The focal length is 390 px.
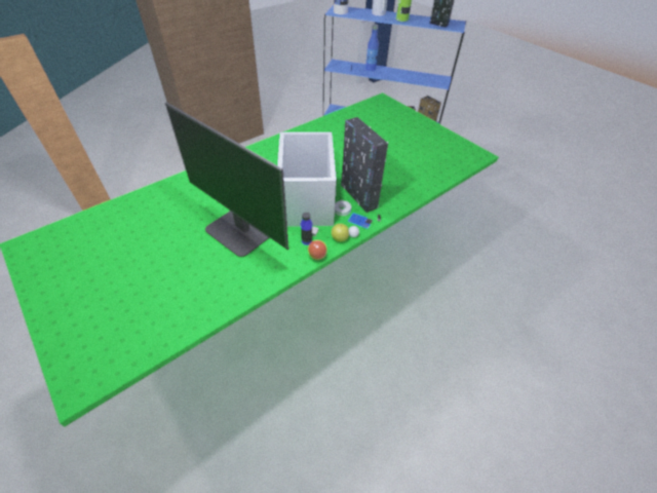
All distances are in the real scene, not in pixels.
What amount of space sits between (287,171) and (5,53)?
1.455m

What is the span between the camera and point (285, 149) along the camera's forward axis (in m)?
1.553

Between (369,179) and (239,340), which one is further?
(239,340)

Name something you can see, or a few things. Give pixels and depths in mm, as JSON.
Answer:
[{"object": "monitor", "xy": [233, 185], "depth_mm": 1253}, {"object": "bottle", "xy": [306, 229], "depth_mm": 1349}, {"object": "box", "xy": [362, 163], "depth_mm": 1418}]

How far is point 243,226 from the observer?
55.40 inches

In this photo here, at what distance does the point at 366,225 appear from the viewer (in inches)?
58.59

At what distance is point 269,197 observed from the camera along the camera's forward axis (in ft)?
3.758

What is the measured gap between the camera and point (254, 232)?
143.5cm

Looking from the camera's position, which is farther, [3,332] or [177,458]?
[3,332]

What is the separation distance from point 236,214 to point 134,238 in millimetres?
396

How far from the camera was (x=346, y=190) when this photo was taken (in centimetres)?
161.6

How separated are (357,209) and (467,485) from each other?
1229 millimetres

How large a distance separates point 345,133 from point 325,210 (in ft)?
0.992

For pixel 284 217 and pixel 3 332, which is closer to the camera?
pixel 284 217

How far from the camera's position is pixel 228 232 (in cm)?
143.1

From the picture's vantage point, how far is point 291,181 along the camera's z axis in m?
1.314

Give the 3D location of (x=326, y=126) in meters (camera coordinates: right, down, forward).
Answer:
(-0.008, -0.606, 1.954)

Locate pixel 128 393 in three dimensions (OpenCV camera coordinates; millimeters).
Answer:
(-938, 692, 1812)
